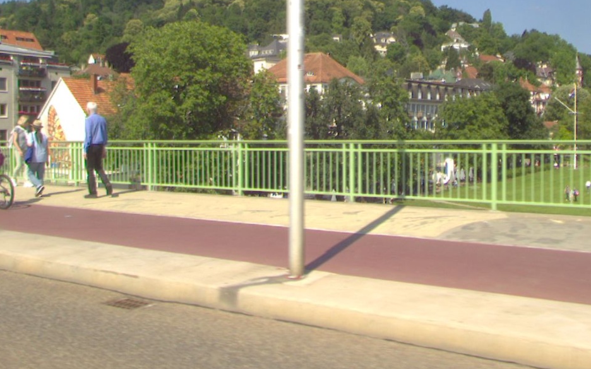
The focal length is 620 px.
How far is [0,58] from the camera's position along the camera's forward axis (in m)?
67.8

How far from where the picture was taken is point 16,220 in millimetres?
9684

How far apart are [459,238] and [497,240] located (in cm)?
43

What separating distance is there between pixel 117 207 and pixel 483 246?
662 cm

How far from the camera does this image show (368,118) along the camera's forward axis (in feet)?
201

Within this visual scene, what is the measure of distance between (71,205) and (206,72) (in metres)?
32.9

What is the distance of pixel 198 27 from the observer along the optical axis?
41.9 m

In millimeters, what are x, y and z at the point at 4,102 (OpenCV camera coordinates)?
(-32194, -8817, 68810)

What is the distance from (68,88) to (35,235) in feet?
195

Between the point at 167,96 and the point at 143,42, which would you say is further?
the point at 143,42

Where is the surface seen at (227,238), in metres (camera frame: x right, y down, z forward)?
(-0.86, 0.64, 7.91)

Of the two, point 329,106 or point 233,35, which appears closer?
point 233,35

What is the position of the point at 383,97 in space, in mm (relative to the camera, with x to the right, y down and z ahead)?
(9963, -9498, 69283)

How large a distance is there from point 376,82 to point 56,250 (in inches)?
2166

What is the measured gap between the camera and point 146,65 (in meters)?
39.3

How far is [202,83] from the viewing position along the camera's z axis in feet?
133

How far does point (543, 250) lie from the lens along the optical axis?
6.69m

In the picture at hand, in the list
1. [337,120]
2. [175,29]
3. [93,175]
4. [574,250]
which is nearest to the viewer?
[574,250]

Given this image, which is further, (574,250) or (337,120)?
(337,120)

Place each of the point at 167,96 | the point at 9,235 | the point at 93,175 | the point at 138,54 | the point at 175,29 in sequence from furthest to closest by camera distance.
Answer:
1. the point at 138,54
2. the point at 175,29
3. the point at 167,96
4. the point at 93,175
5. the point at 9,235

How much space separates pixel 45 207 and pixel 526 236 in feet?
26.1

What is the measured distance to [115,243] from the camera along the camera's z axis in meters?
7.68

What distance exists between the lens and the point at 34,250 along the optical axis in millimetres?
7362
